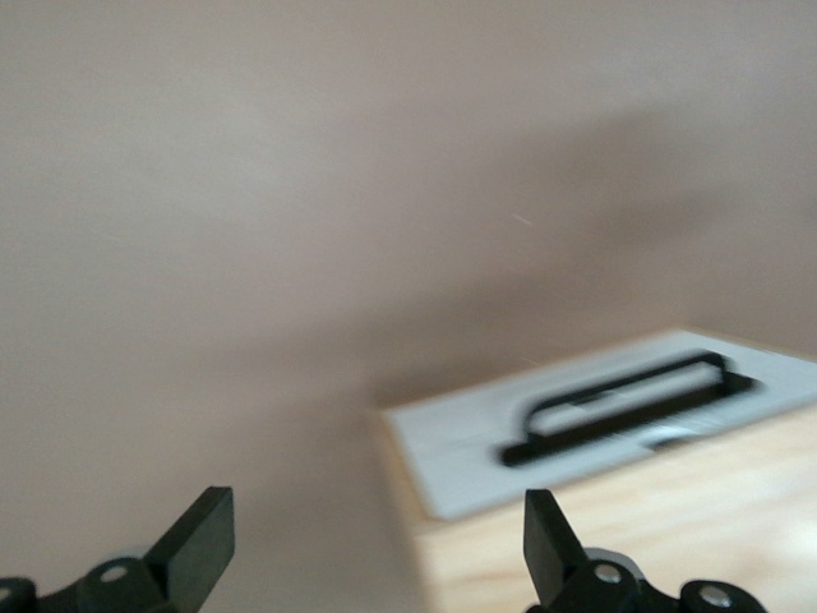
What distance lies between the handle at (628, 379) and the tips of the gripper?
30.8 centimeters

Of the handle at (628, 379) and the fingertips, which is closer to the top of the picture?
the handle at (628, 379)

